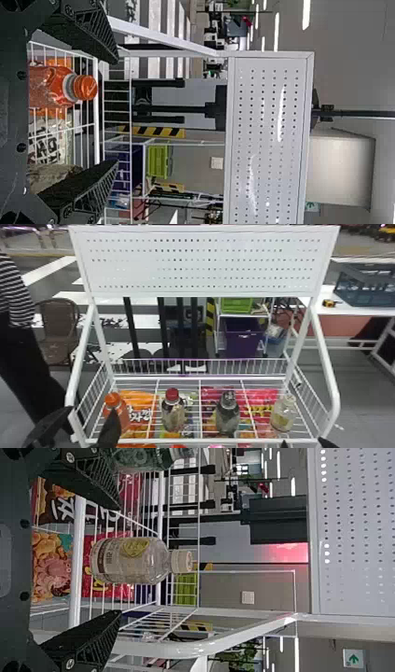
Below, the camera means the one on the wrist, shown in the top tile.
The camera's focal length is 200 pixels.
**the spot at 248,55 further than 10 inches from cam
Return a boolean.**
True

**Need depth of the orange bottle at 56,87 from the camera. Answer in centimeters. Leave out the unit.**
27.9

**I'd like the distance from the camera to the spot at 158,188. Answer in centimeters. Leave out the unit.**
225.1

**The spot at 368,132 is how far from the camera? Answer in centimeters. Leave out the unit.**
201.0

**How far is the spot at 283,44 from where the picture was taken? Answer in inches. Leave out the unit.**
200.2

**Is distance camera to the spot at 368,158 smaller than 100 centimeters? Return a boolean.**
False

